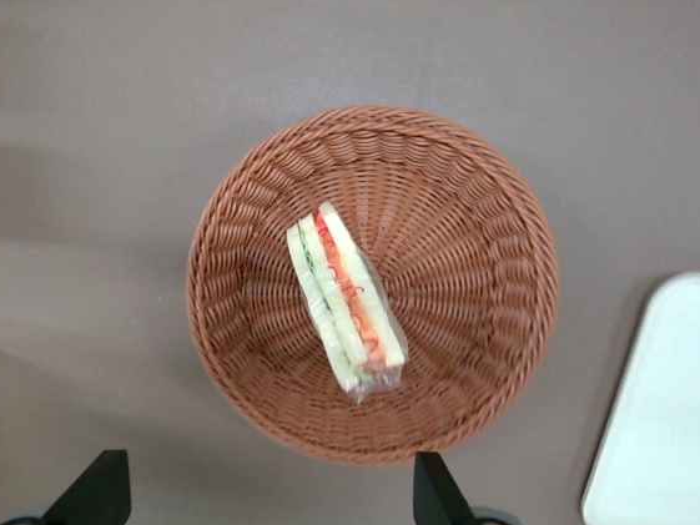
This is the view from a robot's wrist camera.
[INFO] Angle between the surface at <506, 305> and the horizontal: 61 deg
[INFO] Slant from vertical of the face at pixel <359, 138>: 27 deg
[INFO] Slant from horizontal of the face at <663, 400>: 0 deg
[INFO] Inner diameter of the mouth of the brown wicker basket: 0.27 m
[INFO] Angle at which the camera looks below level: 81 deg
